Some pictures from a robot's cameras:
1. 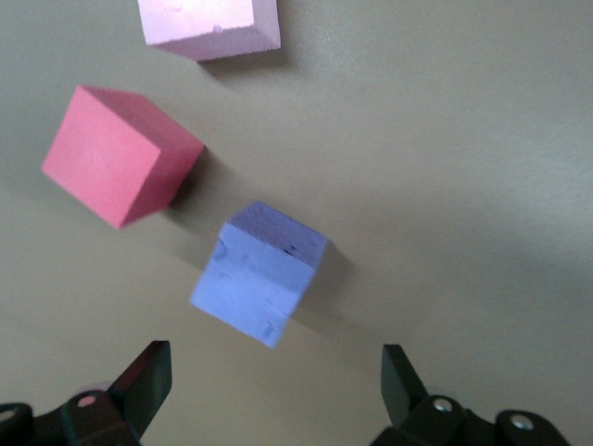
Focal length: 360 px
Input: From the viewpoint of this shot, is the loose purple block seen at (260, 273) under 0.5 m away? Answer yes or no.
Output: Yes
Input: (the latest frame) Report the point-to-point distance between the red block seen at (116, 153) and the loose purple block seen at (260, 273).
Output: It's about 0.108 m.
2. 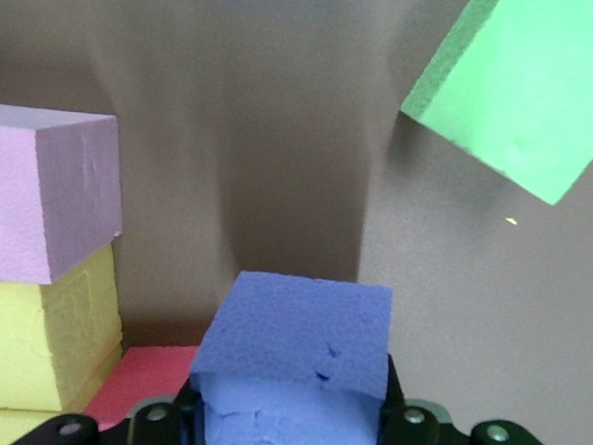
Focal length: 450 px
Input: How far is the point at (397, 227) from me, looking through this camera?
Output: The depth is 0.222 m.
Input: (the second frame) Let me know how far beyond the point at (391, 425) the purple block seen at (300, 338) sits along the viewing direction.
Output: That's about 0.029 m.
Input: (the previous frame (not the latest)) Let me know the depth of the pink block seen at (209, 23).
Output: About 0.177 m from the camera.
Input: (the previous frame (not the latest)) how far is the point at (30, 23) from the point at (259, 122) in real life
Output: approx 0.180 m
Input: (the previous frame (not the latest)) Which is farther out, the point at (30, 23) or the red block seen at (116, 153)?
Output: The point at (30, 23) lies farther out.
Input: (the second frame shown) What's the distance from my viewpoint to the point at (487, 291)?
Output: The camera is 0.228 m from the point at (487, 291).
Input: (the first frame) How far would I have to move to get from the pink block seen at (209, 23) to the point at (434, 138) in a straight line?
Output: Roughly 0.148 m in a straight line.
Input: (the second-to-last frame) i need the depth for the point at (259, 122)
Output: 0.244 m, roughly.
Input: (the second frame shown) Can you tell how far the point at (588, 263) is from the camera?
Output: Close to 0.218 m.
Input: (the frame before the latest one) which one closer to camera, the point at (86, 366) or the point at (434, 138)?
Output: I'd say the point at (434, 138).
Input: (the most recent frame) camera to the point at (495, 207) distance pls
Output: 0.214 m, roughly.
